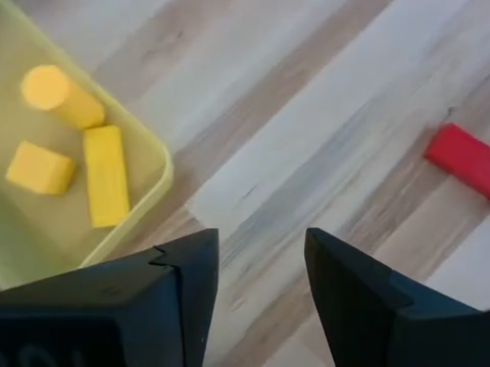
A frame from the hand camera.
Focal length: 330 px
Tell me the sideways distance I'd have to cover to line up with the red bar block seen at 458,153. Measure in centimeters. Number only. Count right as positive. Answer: 16.5
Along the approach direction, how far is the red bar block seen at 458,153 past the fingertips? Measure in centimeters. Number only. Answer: 15.2
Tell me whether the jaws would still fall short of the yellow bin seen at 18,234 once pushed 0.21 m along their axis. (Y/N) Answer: N
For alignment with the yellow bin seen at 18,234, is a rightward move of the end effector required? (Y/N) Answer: N
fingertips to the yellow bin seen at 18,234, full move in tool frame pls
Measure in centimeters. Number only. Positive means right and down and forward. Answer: [-16.9, 6.1, 12.0]
